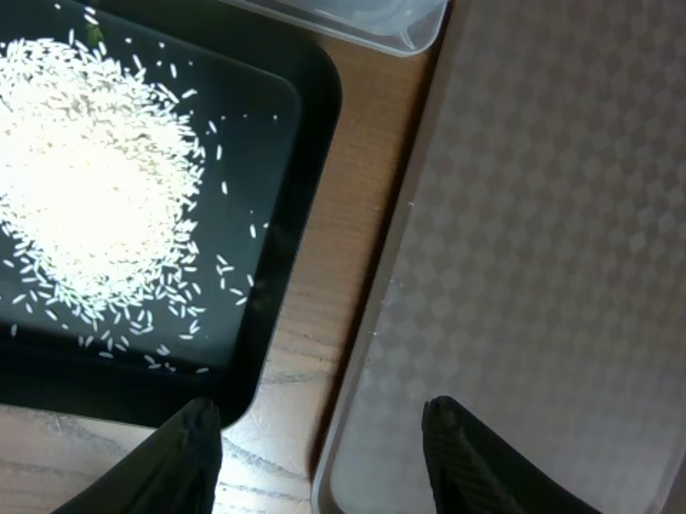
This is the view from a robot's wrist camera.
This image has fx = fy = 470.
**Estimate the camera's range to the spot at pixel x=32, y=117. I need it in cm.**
20.4

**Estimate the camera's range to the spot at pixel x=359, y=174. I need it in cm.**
25.6

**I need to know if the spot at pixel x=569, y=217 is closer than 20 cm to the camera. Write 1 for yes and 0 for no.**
0

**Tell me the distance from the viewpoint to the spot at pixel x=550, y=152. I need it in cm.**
28.4

